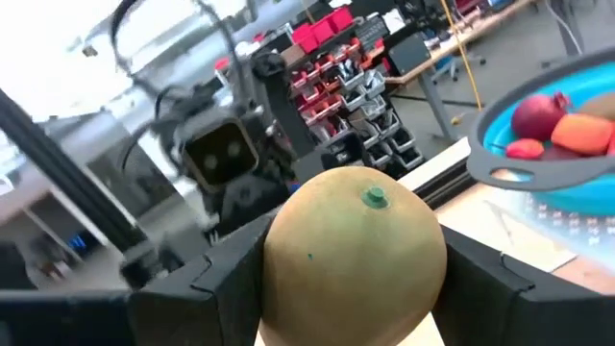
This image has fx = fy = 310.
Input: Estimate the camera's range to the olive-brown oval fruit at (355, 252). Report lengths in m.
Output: It's about 0.07 m away.
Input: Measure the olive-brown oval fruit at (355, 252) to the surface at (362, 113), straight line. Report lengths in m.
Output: Best guess: 2.16 m.
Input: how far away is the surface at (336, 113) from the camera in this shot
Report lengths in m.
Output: About 2.18 m.
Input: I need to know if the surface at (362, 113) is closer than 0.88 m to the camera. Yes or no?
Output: no
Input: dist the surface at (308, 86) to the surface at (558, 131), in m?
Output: Looks like 1.95 m.
